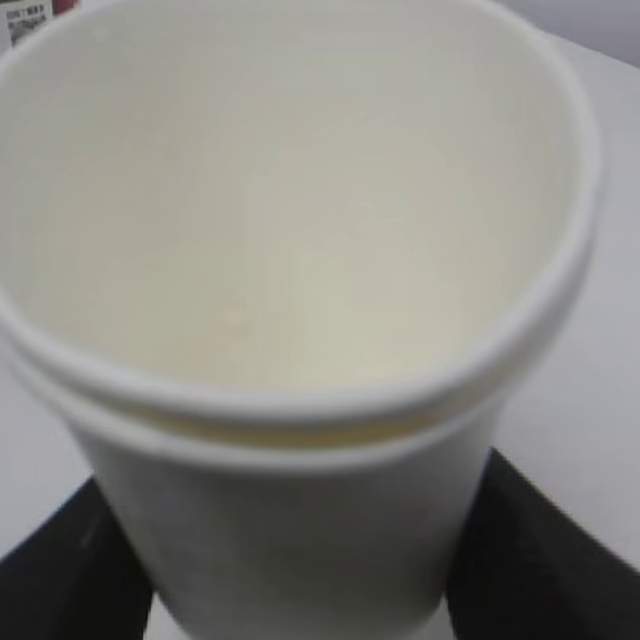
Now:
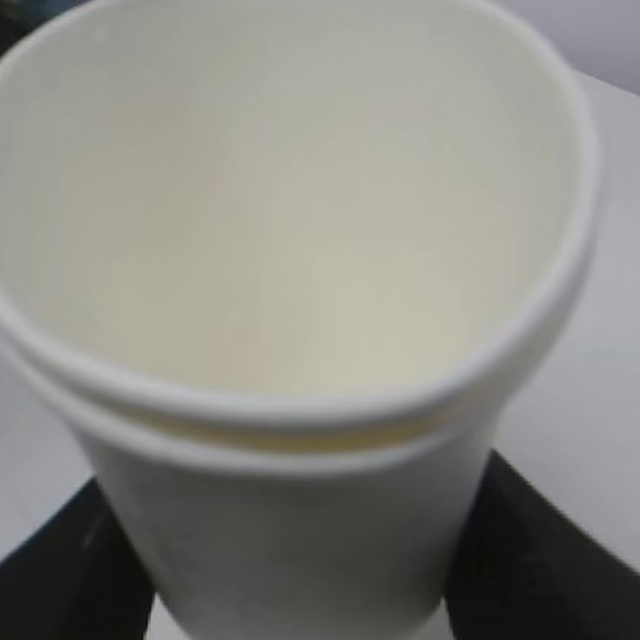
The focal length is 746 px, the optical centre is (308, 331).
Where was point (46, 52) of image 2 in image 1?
moved
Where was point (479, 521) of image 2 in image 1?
on the gripper
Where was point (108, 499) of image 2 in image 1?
on the gripper
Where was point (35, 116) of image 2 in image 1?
moved
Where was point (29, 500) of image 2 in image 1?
out of view
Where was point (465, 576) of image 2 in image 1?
on the gripper
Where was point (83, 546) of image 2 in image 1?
on the gripper
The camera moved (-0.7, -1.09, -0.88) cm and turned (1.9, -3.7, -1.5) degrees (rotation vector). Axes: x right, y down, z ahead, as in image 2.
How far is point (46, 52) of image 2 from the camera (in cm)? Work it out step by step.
Same point in image 1: it moved, so can't triangulate
Estimated depth ≈ 8.2 cm
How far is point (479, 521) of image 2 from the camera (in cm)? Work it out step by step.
Same point in image 1: it moves with the camera, so can't triangulate
Estimated depth ≈ 9.8 cm
